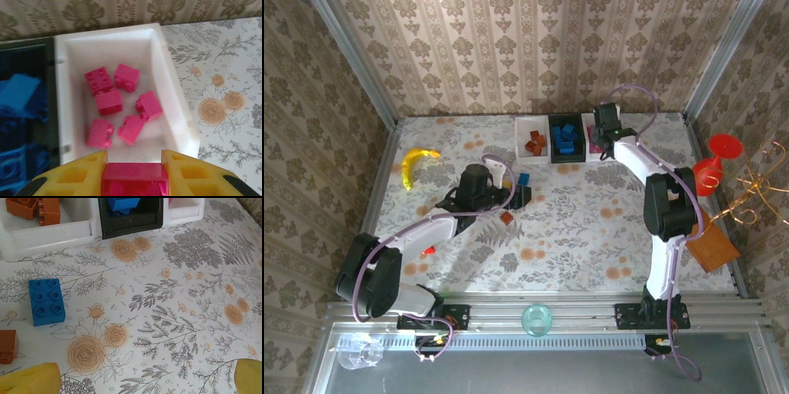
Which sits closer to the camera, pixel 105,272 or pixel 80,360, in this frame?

pixel 80,360

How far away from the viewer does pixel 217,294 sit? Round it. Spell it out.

thirty-six centimetres

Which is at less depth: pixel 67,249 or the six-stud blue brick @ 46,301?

the six-stud blue brick @ 46,301

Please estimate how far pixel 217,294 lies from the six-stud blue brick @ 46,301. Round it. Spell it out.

twenty-eight centimetres

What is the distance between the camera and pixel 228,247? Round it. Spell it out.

forty-five centimetres

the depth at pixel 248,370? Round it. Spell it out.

eight centimetres

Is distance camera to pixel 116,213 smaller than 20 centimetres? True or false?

false

